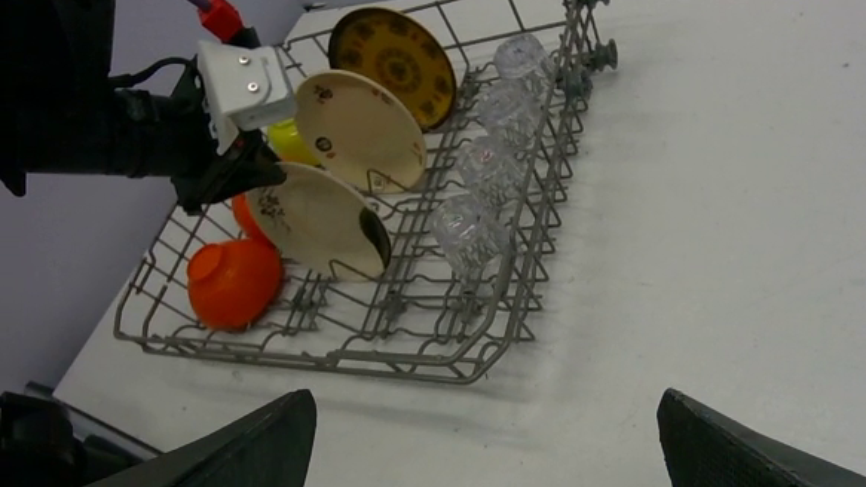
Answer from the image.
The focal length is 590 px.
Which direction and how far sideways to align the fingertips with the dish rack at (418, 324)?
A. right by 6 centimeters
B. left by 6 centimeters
B
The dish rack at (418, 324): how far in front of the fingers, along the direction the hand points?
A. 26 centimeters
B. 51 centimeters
A
